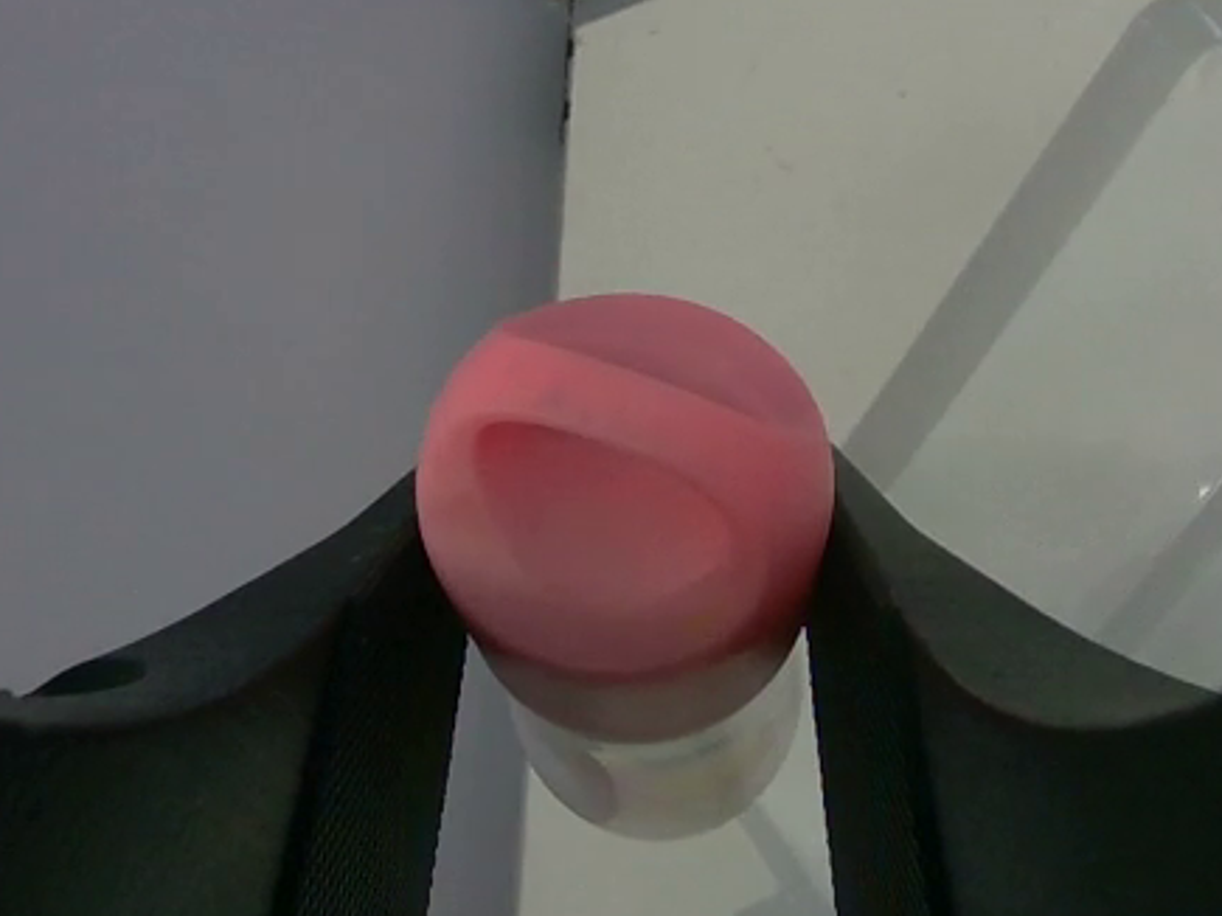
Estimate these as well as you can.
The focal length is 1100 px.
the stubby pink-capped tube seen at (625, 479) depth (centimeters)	10.3
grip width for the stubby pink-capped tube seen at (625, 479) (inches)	1.5
